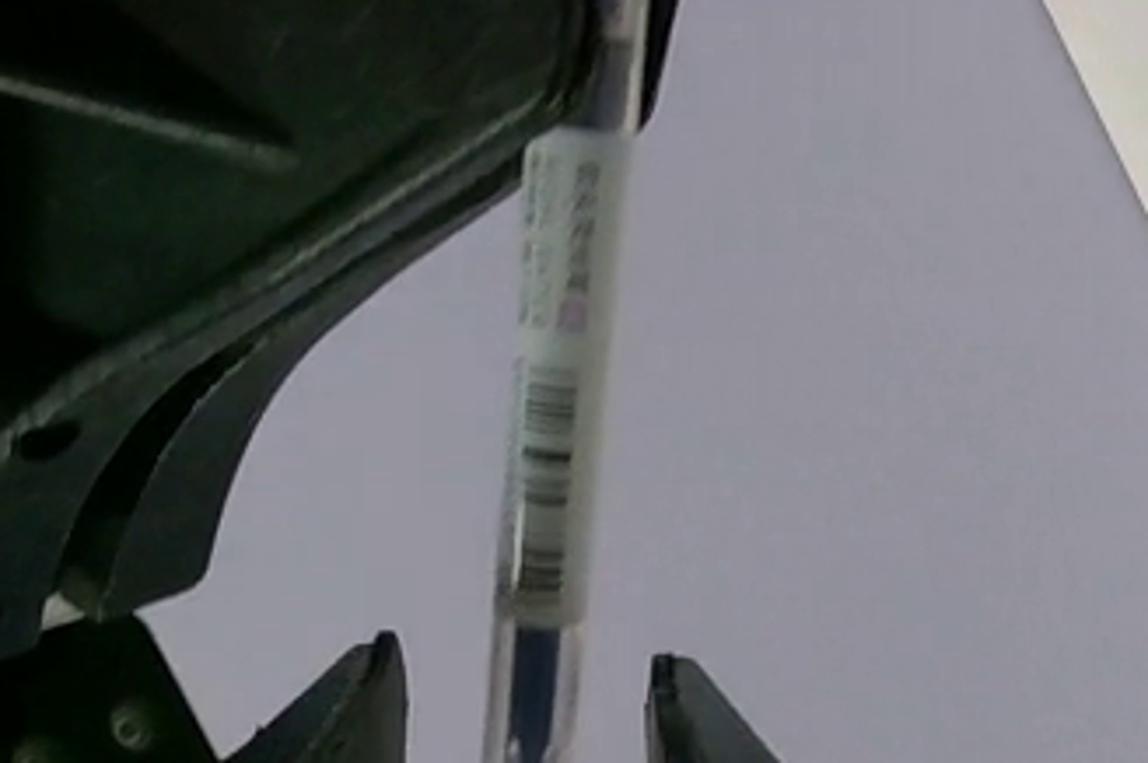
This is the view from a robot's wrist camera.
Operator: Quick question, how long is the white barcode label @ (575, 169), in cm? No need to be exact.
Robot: 5 centimeters
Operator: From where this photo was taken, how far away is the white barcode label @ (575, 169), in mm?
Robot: 121 millimeters
